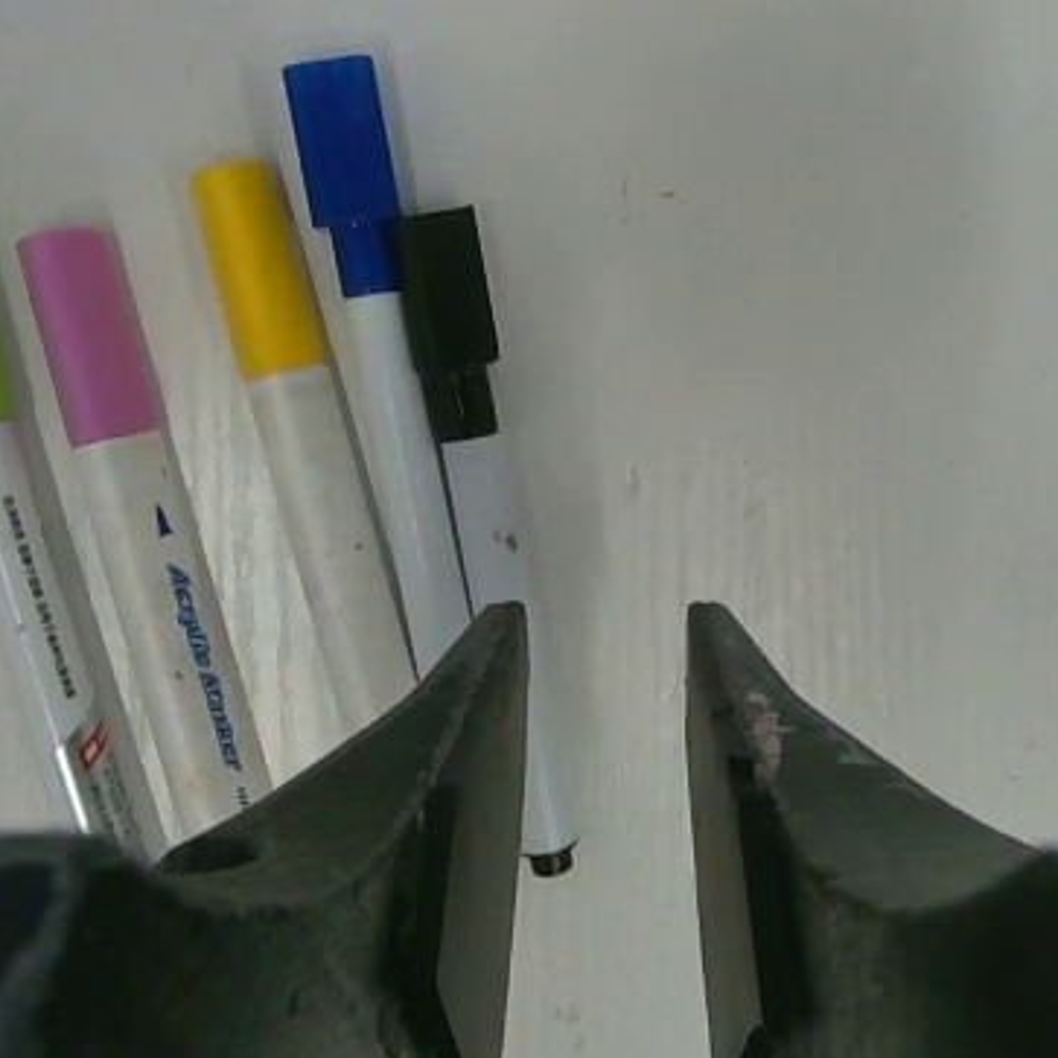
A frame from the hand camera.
Guess the length of the pink cap seen at (94, 351). Use cm. Round it.
Roughly 3 centimeters.
Give me the longest visible dimension of the yellow cap seen at (275, 330). Use cm. Round it.
Roughly 3 centimeters.
Would the blue cap seen at (333, 97) go between two walls 3 centimeters apart?
Yes.
Give me the direct distance from the pink cap seen at (94, 351) to the blue cap seen at (333, 97). Use cm. Round it.
Roughly 5 centimeters.
Length of the blue cap seen at (333, 97) (longest side) in cm? Round it.
Roughly 3 centimeters.
